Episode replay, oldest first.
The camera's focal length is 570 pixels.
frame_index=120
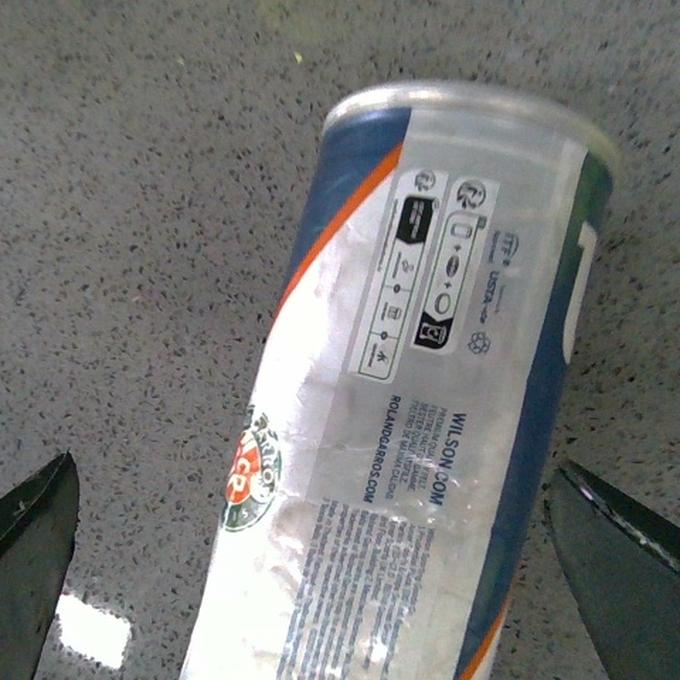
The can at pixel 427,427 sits 31 millimeters from the gripper's fingertips.
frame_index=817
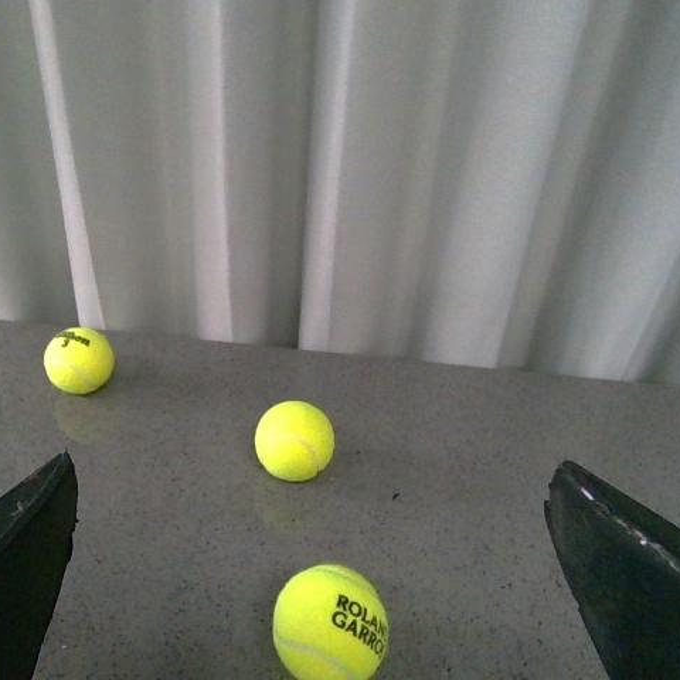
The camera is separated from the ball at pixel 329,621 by 300 millimeters.
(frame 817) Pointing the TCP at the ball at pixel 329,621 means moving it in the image down.
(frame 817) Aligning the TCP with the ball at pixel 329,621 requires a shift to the right.
